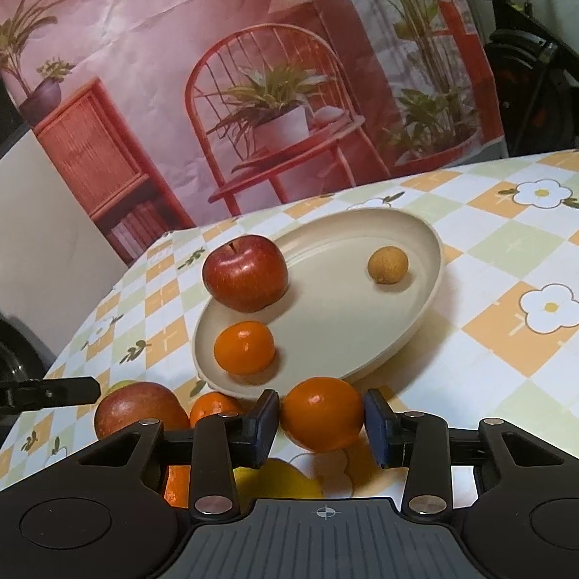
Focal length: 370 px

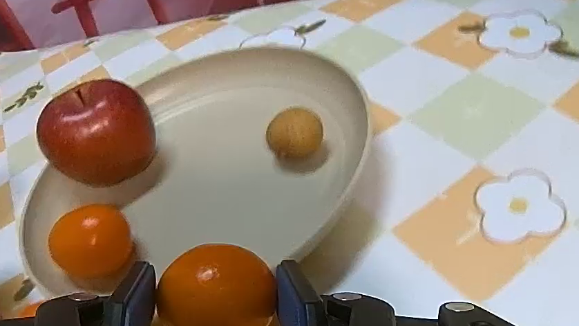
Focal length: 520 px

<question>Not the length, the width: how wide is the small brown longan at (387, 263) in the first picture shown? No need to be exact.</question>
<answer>3 cm.</answer>
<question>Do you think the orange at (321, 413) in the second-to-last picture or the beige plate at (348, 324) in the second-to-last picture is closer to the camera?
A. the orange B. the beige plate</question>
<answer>A</answer>
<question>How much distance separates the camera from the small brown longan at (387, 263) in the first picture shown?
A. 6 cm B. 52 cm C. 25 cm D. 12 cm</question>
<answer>C</answer>
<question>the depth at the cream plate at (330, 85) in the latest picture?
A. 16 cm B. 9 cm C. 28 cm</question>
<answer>C</answer>
